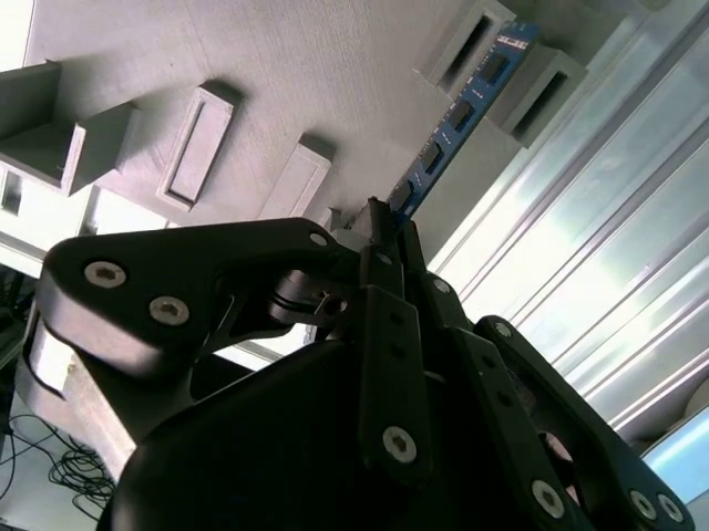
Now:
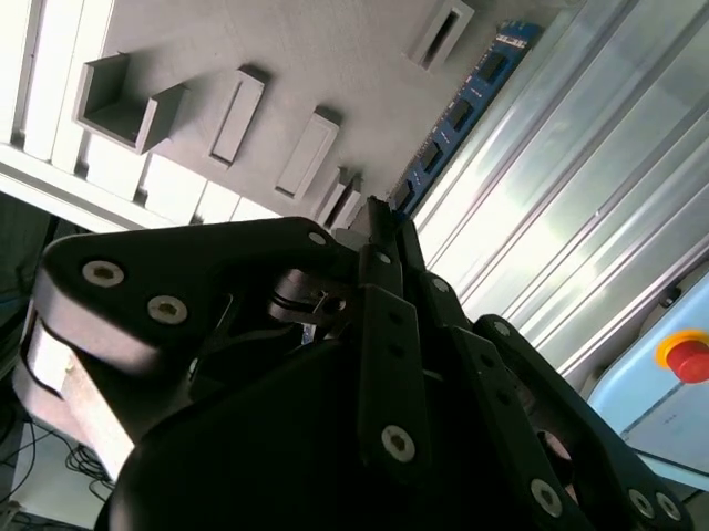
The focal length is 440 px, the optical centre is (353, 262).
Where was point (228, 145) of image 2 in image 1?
[190, 180]
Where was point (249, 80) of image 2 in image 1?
[214, 100]
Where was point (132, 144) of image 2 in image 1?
[56, 182]
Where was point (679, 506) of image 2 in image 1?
on the gripper
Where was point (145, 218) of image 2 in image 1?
hidden
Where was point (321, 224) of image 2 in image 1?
hidden
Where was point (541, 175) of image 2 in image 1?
[582, 221]
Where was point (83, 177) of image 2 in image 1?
[14, 210]
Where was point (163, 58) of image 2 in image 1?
[104, 68]
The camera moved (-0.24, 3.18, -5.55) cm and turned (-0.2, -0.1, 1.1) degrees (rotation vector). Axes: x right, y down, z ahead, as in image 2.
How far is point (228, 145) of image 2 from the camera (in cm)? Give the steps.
In image 1: (190, 180)
Lens distortion: small
Corrected for the turn = (190, 180) rotated by (0.2, 0.1, -1.1) degrees = (189, 182)
Disparity in x = 189 - 228 = -39 px
Pixels from centre = 189 - 353 = -164 px
Depth = (focal length * move right - pixels from centre * move ahead) / disparity = (440 * (-0.24) - (-164) * (-5.55)) / (-39) = (-105.6 - 910.2) / (-39) = -1015.8 / (-39) = 26.0 cm
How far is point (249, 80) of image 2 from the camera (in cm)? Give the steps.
In image 1: (214, 100)
Lens distortion: small
Corrected for the turn = (214, 100) rotated by (0.2, 0.1, -1.1) degrees = (212, 101)
Disparity in x = 212 - 249 = -37 px
Pixels from centre = 212 - 353 = -141 px
Depth = (focal length * move right - pixels from centre * move ahead) / disparity = (440 * (-0.24) - (-141) * (-5.55)) / (-37) = (-105.6 - 782.55) / (-37) = -888.15 / (-37) = 24.0 cm
